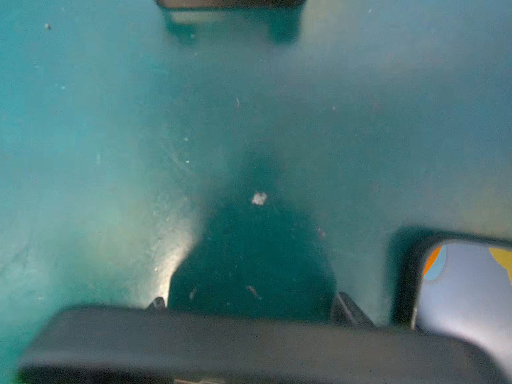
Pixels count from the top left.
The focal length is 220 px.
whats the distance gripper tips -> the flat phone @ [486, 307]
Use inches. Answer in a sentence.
Distance from the claw tips to the flat phone @ [486, 307] is estimated at 4.0 inches.
